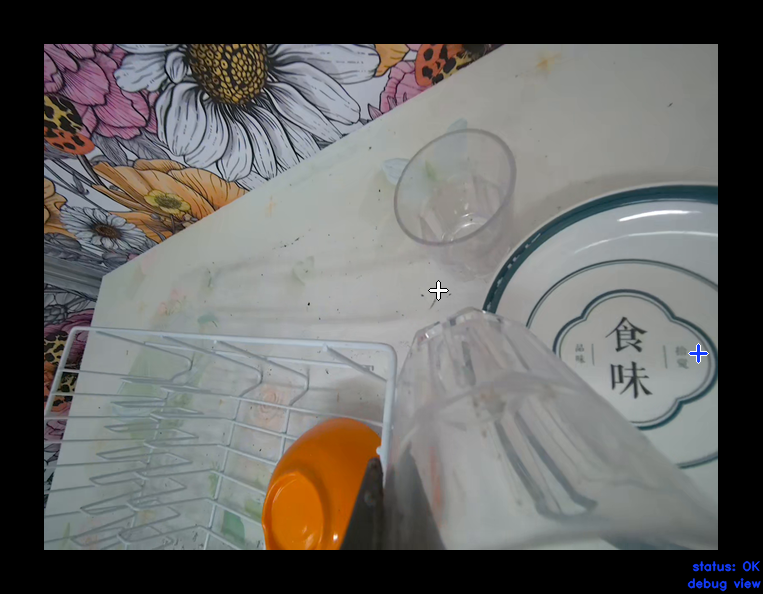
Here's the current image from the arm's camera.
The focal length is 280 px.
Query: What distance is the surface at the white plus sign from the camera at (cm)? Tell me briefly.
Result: Depth: 27.6 cm.
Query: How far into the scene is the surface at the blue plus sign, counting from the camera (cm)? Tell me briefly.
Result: Looks like 15.4 cm.
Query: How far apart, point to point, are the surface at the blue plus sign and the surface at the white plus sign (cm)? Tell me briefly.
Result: Best guess: 17.9 cm.
